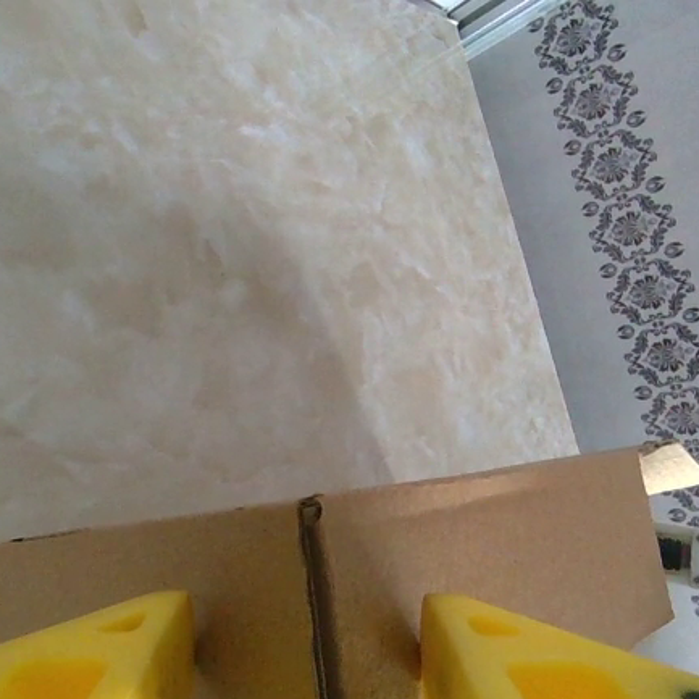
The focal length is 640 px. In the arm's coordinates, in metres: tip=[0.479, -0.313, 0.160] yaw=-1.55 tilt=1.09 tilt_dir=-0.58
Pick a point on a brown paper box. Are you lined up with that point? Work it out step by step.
Brown paper box: pixel (309, 588)
Going straight down, the gripper lands at: (306, 624)
Gap right in the picture ≈ -0.007 m
Gap up in the picture ≈ 0.004 m
Picture right, in the arm's axes = (cos(yaw), sin(yaw)) = (cos(-1.55), sin(-1.55)) = (0.021, -1.000)
Picture up, in the arm's axes = (-sin(yaw), cos(yaw)) = (1.000, 0.021)
Move = gap right * picture right + gap up * picture up = -0.007 * (0.021, -1.000) + 0.004 * (1.000, 0.021) = (0.004, 0.007) m
New position = tip + move = (0.479, -0.313) + (0.004, 0.007) = (0.483, -0.306) m
Distance to move = sqrt(0.004^2 + 0.007^2) = 0.008 m
Lined up (within 0.02 m)? 0.008 < 0.02, so yes
